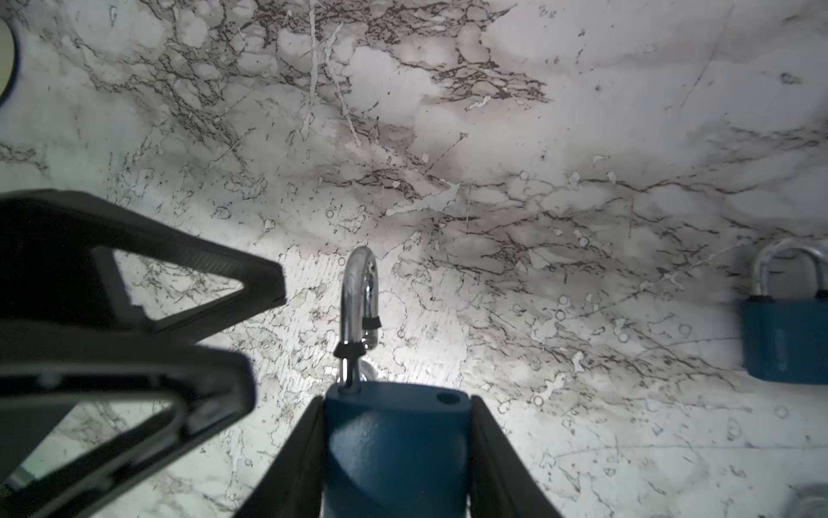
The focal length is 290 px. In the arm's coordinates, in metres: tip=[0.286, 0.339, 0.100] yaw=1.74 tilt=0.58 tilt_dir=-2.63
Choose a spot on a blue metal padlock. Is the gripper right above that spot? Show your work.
Blue metal padlock: at (398, 428)
Where the gripper would land: (398, 413)
Error right in the picture ≈ 0.003 m
Error up in the picture ≈ 0.001 m
Picture right, in the arm's axes = (cos(yaw), sin(yaw)) = (cos(1.74), sin(1.74)) = (-0.168, 0.986)
Picture up, in the arm's axes = (-sin(yaw), cos(yaw)) = (-0.986, -0.168)
Move = error right · picture right + error up · picture up = 0.003 · (-0.168, 0.986) + 0.001 · (-0.986, -0.168) = (-0.001, 0.003) m
New position = tip + move = (0.286, 0.339) + (-0.001, 0.003) = (0.285, 0.342) m
Distance to move = √((-0.001)² + 0.003²) = 0.003 m
Lined up (within 0.02 m)? 0.003 < 0.02, so yes
